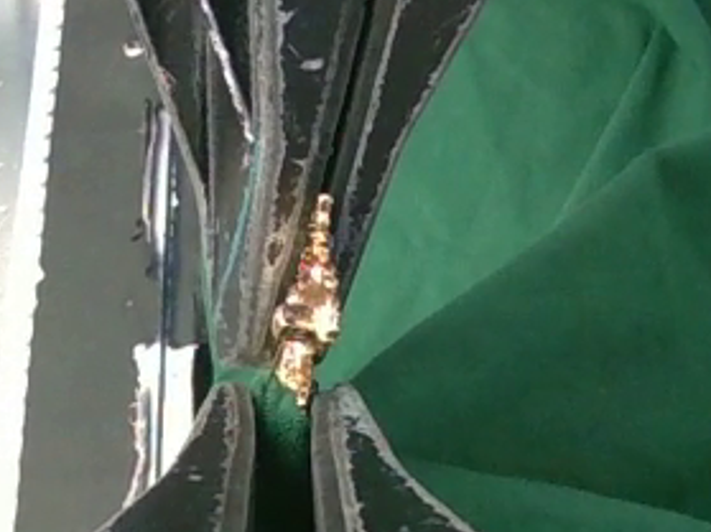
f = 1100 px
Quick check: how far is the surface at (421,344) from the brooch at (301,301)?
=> around 11.5cm
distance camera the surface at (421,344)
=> around 26.8cm
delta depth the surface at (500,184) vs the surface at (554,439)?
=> around 6.8cm
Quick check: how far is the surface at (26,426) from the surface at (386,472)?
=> around 28.3cm
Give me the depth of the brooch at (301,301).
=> around 15.6cm
